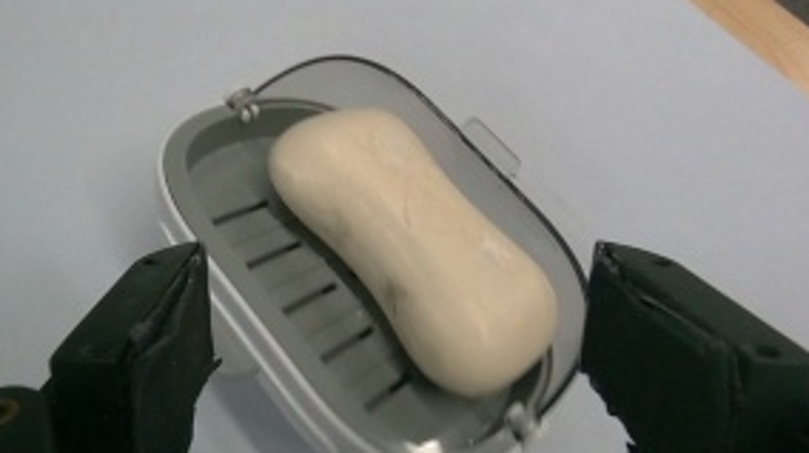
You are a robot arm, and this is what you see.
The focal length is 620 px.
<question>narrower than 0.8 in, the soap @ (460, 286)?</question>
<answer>No.</answer>
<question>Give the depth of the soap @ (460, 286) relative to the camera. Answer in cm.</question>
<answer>16.1</answer>
